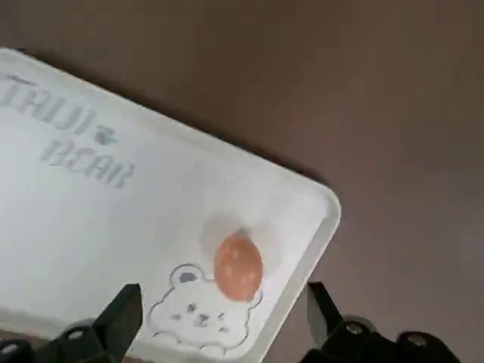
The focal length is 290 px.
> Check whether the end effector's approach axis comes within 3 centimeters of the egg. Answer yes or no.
yes
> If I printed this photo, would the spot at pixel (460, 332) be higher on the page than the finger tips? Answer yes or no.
no
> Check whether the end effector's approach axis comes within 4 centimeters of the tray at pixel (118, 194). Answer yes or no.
no
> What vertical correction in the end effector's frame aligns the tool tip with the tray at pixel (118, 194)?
up 3.5 centimeters
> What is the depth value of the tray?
24.1 centimeters
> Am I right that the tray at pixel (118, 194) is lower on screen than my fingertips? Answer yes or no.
no
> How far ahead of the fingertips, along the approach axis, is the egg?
8.3 centimeters
